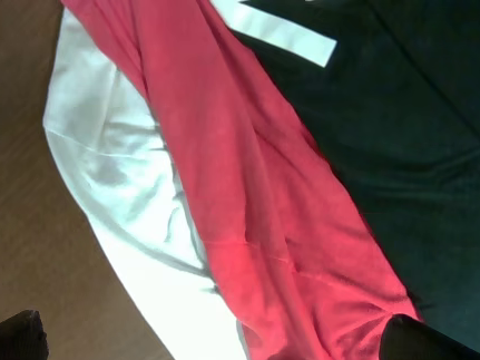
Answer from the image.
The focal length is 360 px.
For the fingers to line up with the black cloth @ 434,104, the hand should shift 0.122 m right.
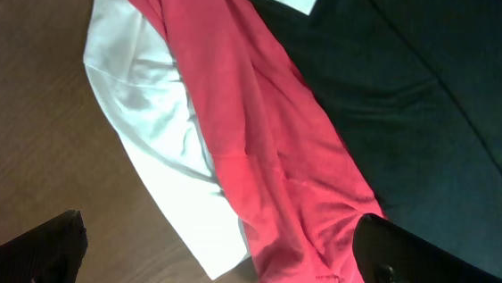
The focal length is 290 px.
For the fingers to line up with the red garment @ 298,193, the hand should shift 0.061 m right.
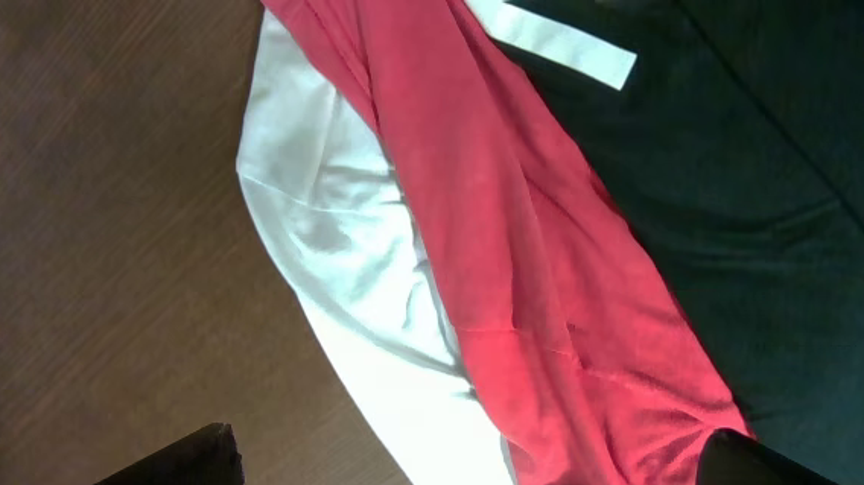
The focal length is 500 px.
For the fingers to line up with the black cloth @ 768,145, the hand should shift 0.121 m right.
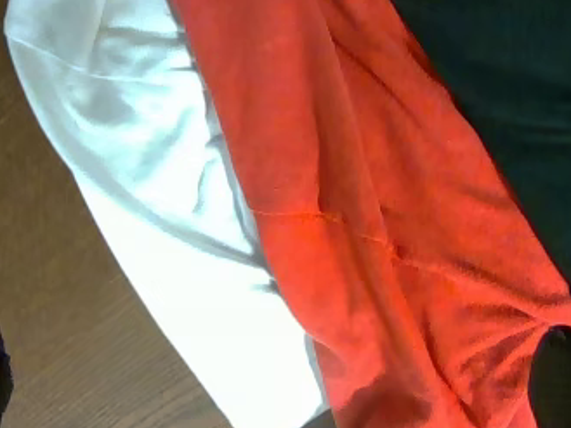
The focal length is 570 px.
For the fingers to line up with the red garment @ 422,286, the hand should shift 0.061 m right.
